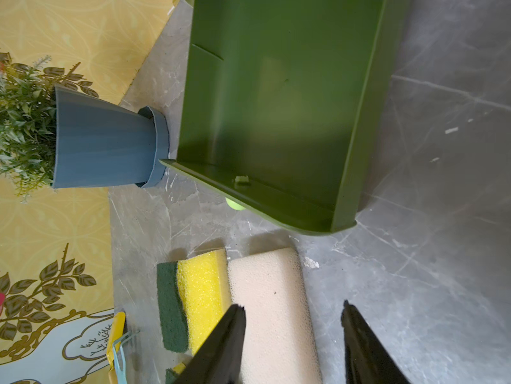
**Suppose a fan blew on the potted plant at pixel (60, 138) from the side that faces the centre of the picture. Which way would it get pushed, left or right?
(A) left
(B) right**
(A)

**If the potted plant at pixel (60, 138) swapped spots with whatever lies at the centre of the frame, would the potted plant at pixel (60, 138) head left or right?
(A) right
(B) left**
(A)

